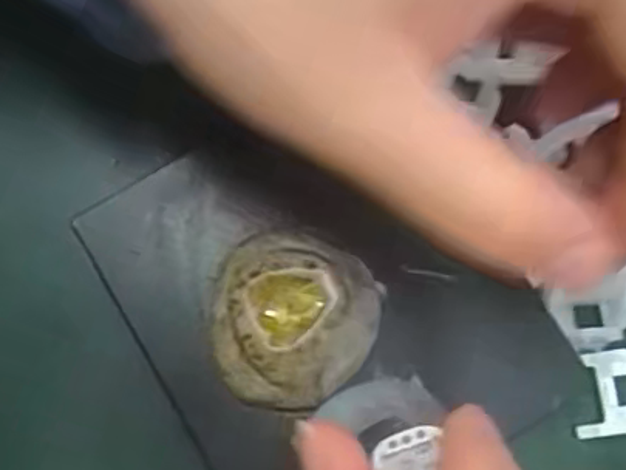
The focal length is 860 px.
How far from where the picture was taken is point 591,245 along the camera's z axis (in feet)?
0.537

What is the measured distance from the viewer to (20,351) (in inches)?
10.05

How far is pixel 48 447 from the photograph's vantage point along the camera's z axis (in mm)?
246

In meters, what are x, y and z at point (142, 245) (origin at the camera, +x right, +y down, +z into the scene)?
(-0.044, 0.003, 0.218)

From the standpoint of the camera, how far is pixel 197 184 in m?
0.219

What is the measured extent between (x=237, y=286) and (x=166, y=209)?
0.030 meters

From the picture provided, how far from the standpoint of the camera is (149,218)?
0.220 meters

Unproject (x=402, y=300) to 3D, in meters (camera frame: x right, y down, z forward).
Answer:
(0.023, 0.017, 0.217)

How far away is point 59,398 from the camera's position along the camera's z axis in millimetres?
243

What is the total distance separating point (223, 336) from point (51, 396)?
2.71 inches

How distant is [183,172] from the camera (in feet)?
0.723

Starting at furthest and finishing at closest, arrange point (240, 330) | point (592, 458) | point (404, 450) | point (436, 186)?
point (592, 458) > point (240, 330) > point (404, 450) > point (436, 186)

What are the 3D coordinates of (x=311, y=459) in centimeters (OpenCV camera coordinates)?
(0.0, 4.4, 16.8)

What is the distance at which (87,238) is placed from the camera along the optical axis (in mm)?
219

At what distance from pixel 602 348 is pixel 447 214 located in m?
0.097

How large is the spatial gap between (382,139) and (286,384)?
7.9 cm

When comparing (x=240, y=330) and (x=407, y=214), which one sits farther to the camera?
(x=240, y=330)

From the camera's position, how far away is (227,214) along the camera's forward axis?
8.54 inches

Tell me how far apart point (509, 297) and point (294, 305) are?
57 mm

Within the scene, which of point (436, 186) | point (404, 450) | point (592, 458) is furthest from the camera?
point (592, 458)

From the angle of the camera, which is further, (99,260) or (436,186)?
(99,260)

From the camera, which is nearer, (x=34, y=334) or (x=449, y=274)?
(x=449, y=274)

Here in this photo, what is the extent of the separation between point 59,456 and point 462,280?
0.411ft
